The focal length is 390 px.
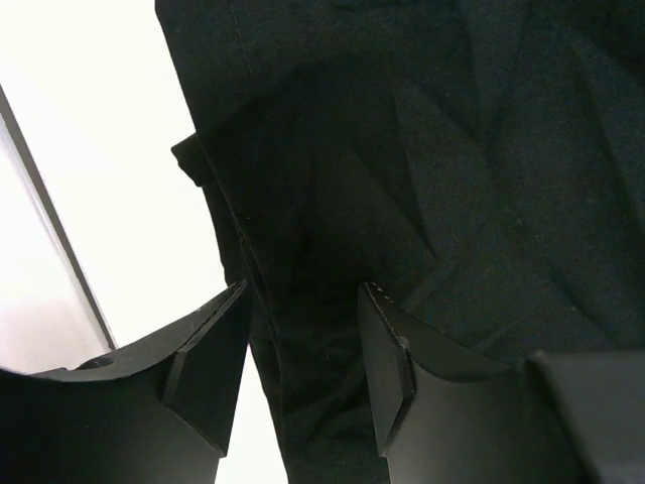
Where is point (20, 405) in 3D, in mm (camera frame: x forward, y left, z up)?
(40, 30, -16)

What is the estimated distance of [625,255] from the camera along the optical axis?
0.136m

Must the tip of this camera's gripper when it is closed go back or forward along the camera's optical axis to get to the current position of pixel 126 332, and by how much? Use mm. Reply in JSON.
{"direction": "forward", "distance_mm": 66}

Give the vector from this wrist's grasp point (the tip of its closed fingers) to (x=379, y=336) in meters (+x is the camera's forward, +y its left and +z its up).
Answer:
(-0.050, -0.021, -0.006)

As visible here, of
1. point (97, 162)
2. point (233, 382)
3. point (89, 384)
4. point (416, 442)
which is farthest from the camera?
point (97, 162)

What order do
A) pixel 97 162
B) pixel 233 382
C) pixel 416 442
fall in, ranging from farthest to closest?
pixel 97 162
pixel 233 382
pixel 416 442

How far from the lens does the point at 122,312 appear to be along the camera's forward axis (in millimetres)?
210

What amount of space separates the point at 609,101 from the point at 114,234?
207 millimetres

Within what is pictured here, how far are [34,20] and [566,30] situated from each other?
20.0 cm

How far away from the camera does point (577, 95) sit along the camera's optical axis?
0.428 ft

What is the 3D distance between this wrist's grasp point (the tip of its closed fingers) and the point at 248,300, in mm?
21

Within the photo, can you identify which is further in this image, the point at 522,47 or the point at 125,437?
the point at 522,47

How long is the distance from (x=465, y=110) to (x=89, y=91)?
15.2 centimetres

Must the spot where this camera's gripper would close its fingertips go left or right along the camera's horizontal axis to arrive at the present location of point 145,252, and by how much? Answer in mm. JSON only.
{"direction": "left", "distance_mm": 78}

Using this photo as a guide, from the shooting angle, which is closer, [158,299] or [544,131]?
[544,131]

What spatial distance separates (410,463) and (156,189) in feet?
0.499

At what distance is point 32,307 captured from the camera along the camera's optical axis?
222mm

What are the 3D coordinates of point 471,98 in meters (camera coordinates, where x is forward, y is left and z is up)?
(0.125, -0.050, 0.048)

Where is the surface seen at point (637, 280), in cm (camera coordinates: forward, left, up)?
(13.9, -11.5, -1.2)

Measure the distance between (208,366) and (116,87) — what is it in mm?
131

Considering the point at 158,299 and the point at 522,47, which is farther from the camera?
the point at 158,299

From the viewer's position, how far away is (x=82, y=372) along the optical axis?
0.065 meters

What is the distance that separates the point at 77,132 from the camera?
17.5 cm

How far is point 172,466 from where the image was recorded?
76 mm

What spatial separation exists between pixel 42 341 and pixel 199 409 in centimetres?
19.7

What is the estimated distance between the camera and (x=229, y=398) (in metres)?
0.117

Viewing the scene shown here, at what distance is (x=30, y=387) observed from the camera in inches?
1.63
